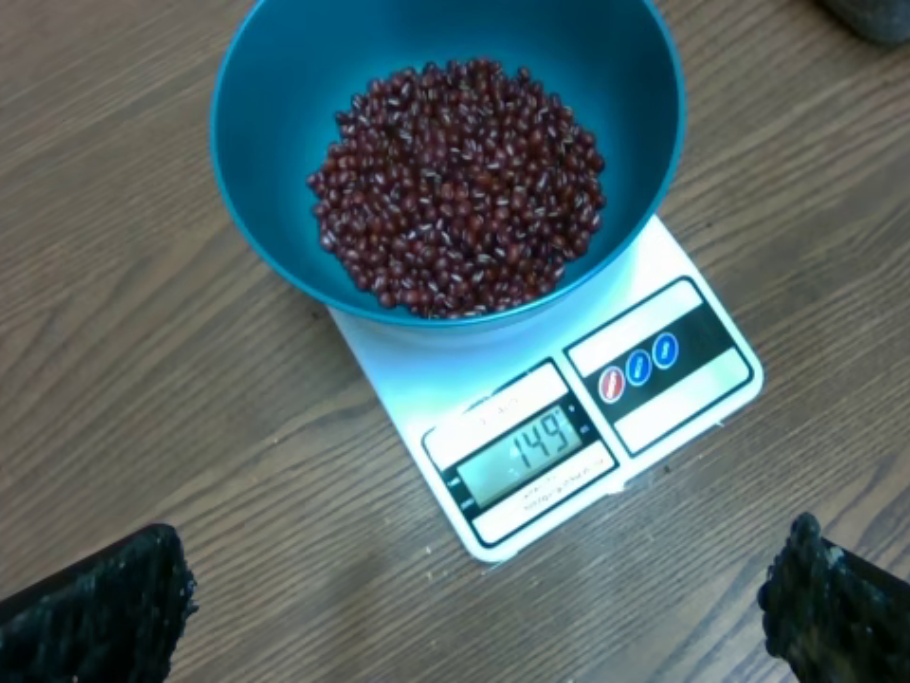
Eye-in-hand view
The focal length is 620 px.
The blue bowl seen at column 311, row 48: lateral and vertical shift needed to align the TCP?
[1] right: 3 inches and up: 3 inches
[2] left: 3 inches and down: 3 inches
[3] left: 3 inches and up: 3 inches
[4] right: 3 inches and down: 3 inches
-> 3
gripper axis vs the scale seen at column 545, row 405: inside 2 inches?
[1] Yes
[2] No
-> 2
Suppose you drive the end effector forward by 10 inches. Would you still come up short of the display seen at column 522, row 454?
[1] Yes
[2] No
-> 2
